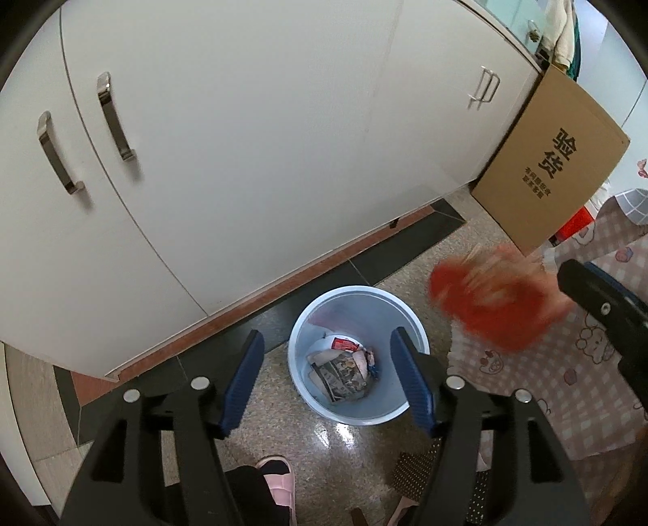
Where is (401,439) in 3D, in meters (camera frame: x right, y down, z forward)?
(0.203, 0.457, 0.536)

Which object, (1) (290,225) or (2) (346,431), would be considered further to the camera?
(2) (346,431)

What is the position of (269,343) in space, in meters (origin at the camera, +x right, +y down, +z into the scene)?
(-0.151, 0.195, 0.629)

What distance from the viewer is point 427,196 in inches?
31.68

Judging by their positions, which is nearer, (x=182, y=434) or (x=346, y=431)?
(x=182, y=434)

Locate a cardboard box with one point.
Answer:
(550,162)

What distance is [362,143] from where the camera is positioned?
393mm

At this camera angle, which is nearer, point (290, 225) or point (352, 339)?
point (290, 225)

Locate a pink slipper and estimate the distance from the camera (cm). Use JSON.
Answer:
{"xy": [278, 481], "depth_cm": 40.6}

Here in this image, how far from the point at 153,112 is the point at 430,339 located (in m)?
0.801

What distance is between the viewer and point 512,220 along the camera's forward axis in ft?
3.017

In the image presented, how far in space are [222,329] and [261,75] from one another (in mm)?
603

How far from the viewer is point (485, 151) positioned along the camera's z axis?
0.789m

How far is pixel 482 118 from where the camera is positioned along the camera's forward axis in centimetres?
54.0

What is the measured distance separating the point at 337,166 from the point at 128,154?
0.330 metres

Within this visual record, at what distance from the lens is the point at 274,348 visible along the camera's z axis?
0.624m

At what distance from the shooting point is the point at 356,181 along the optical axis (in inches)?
19.03

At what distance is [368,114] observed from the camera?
337 mm

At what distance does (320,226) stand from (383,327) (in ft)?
0.861

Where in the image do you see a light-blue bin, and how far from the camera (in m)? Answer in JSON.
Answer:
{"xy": [301, 323], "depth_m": 0.402}
